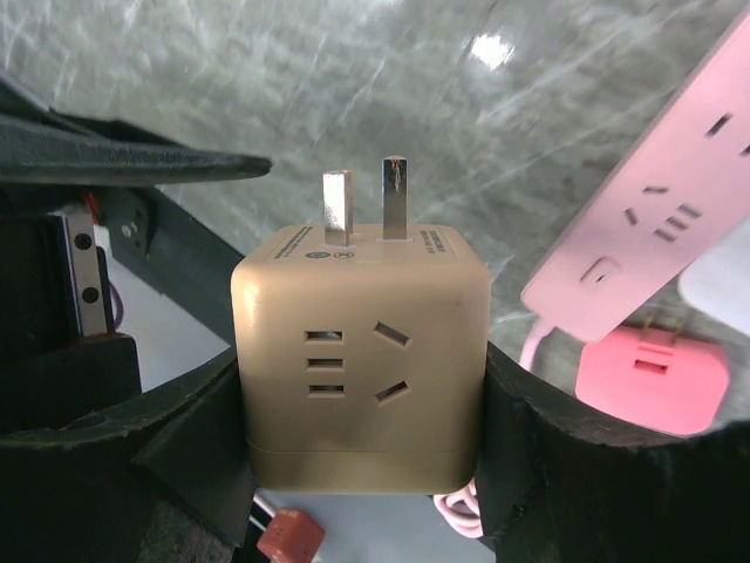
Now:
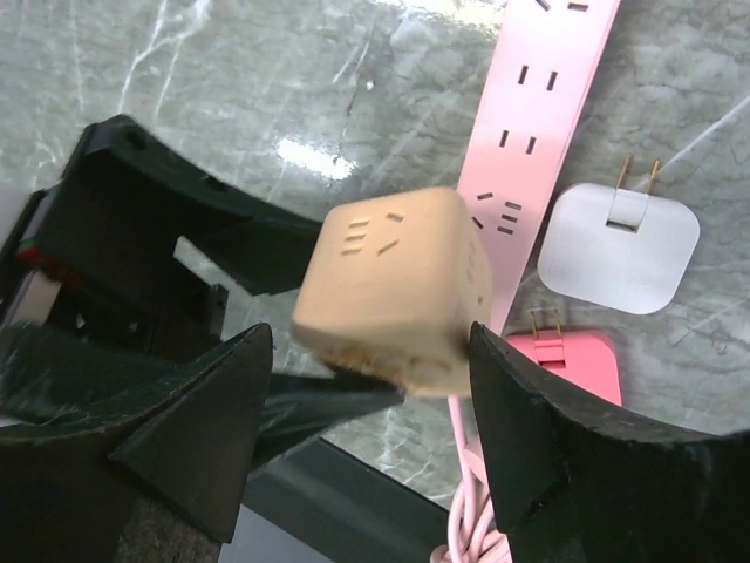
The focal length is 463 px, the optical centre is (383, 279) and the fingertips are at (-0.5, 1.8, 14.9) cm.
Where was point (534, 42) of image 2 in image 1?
out of view
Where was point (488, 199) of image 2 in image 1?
[656, 195]
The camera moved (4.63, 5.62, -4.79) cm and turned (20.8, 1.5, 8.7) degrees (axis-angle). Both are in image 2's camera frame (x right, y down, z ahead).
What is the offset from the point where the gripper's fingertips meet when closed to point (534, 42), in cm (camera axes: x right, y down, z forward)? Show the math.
Same point in image 1: out of view, so can't triangulate
Depth ≈ 19.6 cm
Right of the camera = (x - centre x) · depth / focal length = (534 - 383) · 19.6 / 463 = 6.4 cm
Down from the camera = (y - centre y) · depth / focal length = (42 - 279) · 19.6 / 463 = -10.0 cm
From the fingertips = (right, down, depth) - fingertips = (6.4, -10.0, 19.6) - (-0.5, 1.8, 14.9) = (6.9, -11.8, 4.7) cm
Between the fingers? no
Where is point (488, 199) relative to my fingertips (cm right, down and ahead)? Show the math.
Same point in image 1: (656, 195)
Lens distortion: small
Without the rotation = (656, 195) rotated by (-20.8, -1.5, -8.7) degrees = (633, 326)
Disparity in x = 633 - 488 = 145 px
Pixels from centre = 633 - 383 = 250 px
Depth = (focal length · move right - pixels from centre · move ahead) / disparity = (463 · 4.63 - 250 · (-4.79)) / 145 = (2143.69 - (-1197.5)) / 145 = 3341.19 / 145 = 23.0 cm
Right of the camera = (x - centre x) · depth / focal length = (488 - 383) · 23.0 / 463 = 5.2 cm
Down from the camera = (y - centre y) · depth / focal length = (199 - 279) · 23.0 / 463 = -4.0 cm
From the fingertips = (right, down, depth) - fingertips = (5.2, -4.0, 23.0) - (-0.5, 1.8, 14.9) = (5.7, -5.8, 8.1) cm
Between the fingers? no
